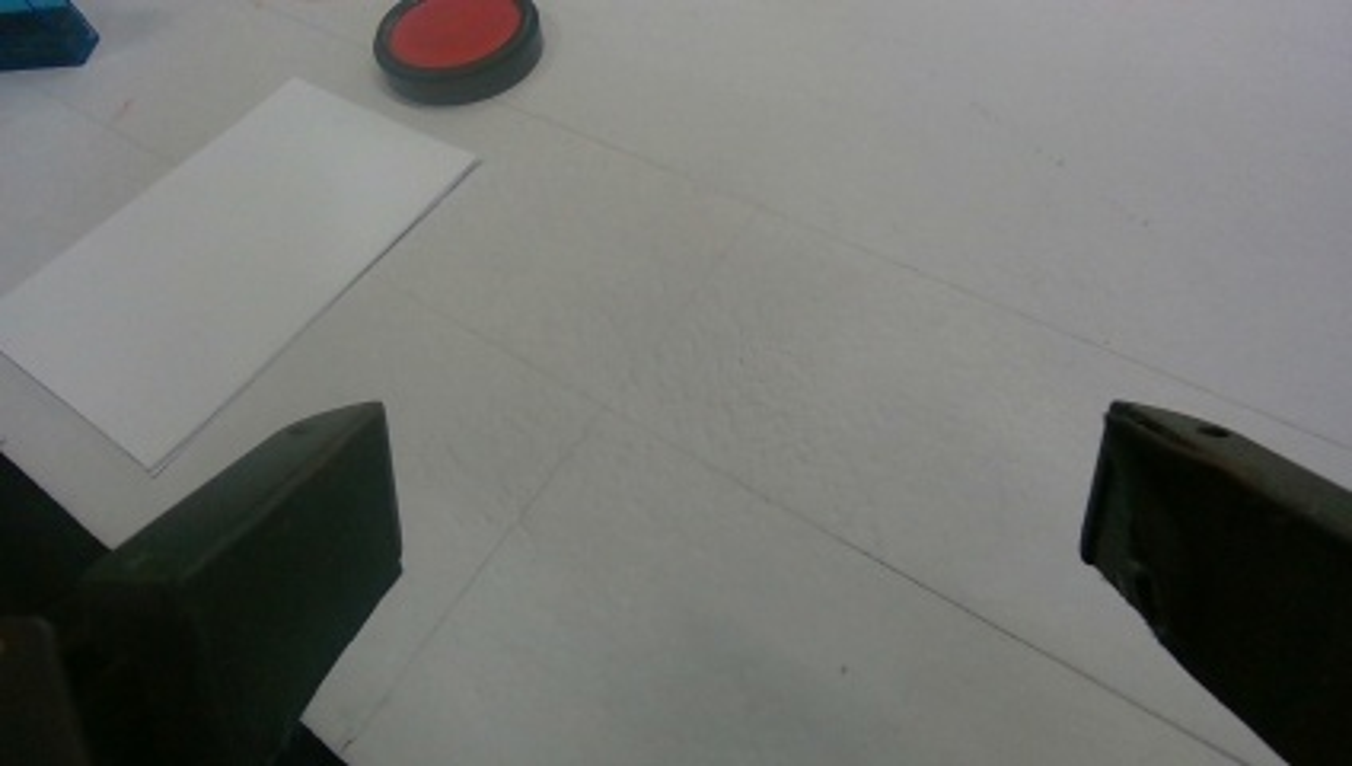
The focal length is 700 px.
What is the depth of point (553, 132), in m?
0.27
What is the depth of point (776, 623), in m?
0.17
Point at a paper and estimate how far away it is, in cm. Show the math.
Location: (224, 266)
Opposite edges: (61, 399), (371, 113)
Size in the image = √((371 - 61)² + (399 - 113)²) = 422 px
Actual size ≈ 14.7 cm
Depth = focal length × actual size / size in the image = 700 × 14.7 / 422 = 24.4 cm
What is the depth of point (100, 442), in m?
0.21
